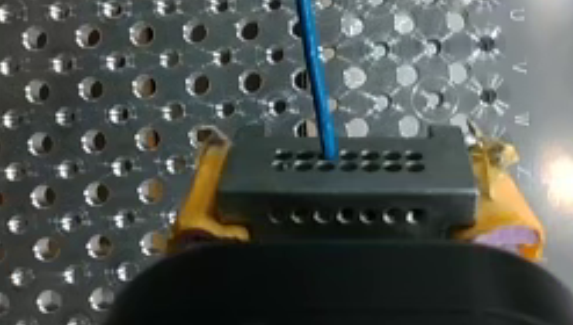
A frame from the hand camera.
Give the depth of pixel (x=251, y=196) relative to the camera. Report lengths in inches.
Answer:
4.5
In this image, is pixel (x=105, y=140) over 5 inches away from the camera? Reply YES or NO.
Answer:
YES
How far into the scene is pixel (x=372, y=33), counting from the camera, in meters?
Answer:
0.262
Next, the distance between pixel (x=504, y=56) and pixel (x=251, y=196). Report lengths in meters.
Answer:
0.176
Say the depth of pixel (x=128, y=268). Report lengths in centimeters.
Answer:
27.5
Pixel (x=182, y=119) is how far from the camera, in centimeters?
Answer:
26.9
